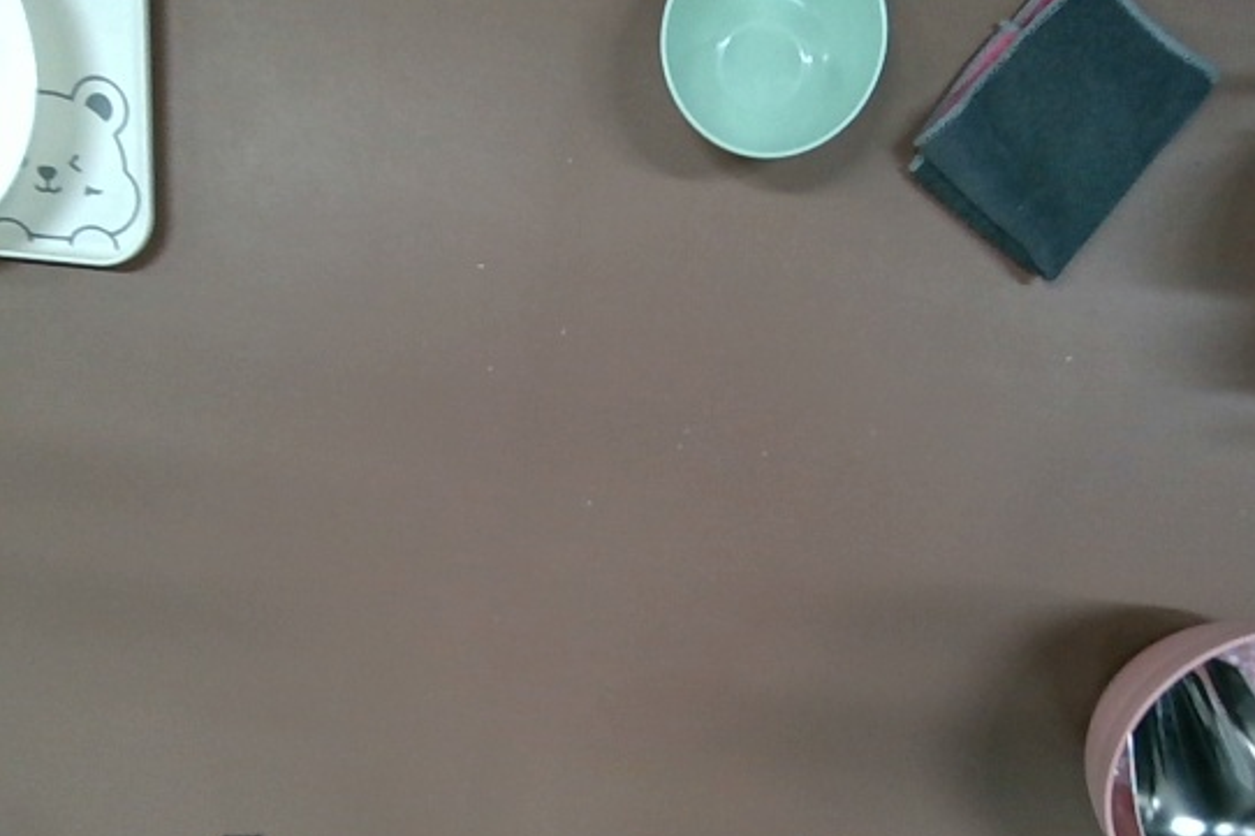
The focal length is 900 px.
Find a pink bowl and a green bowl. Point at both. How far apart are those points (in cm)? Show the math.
Pink bowl: at (1195, 649), depth ~ 53.0 cm
Green bowl: at (772, 61), depth ~ 52.3 cm
Difference across the image ~ 43.0 cm
Depth difference = 53.0 - 52.3 = 0.7 cm
Straight-line distance = sqrt(difference across the image**2 + depth difference**2) = sqrt(43.0**2 + 0.7**2) = 43.0 cm
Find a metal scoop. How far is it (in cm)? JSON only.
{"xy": [1226, 807], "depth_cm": 54.4}
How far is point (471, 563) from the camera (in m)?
0.609
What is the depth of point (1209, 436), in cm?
56.7
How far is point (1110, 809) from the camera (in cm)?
53.2
